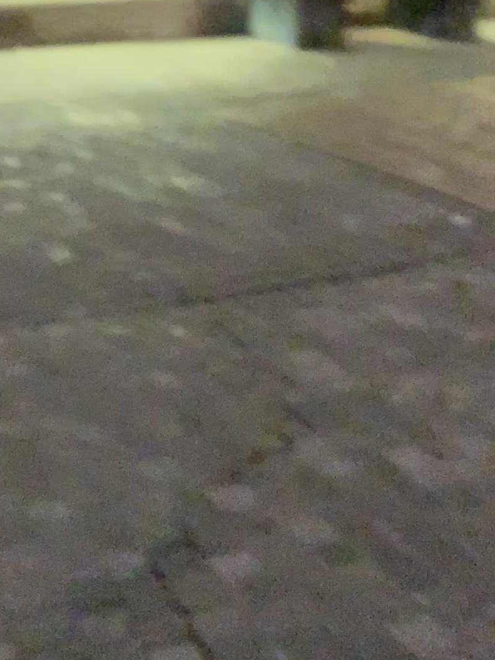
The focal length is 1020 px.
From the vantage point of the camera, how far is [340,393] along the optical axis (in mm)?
2853

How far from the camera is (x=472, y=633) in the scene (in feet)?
6.41

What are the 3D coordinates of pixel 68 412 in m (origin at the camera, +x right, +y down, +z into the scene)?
(-0.47, 0.22, 2.65)

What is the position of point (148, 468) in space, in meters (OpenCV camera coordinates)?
(-0.24, 0.33, 2.42)

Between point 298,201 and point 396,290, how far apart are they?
104 centimetres

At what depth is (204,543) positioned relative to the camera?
2167 millimetres

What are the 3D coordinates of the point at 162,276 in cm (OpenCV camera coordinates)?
(-30, -19, 359)

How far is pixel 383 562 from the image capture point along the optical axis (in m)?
2.14

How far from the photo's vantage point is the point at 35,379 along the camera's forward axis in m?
2.81

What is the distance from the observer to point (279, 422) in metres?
2.68

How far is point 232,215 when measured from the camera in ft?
14.0

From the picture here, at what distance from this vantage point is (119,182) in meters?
4.59

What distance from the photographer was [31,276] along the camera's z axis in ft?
11.5
